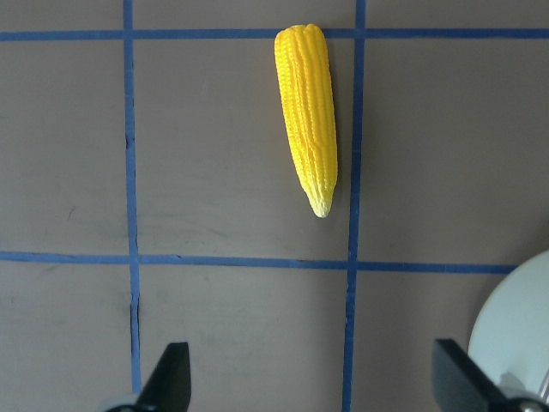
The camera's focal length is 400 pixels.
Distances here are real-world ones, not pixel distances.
Prompt: Distance of pixel (289,21) relative to pixel (208,52)? Tell me briefly.
Response: Just about 8.9cm.

Prompt: Pick the farther one: pixel (302,297) or pixel (284,62). Answer in a sentence.
Response: It would be pixel (302,297).

Prompt: Pixel (289,21) is how far from the camera? Tell me briefly.
Response: Approximately 40.3cm.

Prompt: I want to know how far pixel (56,291) is from the camera. Answer in a sentence.
Response: The depth is 45.2cm.

Prompt: distance camera pixel (118,321)
Answer in a sentence.
Response: I'd say 45.1cm.

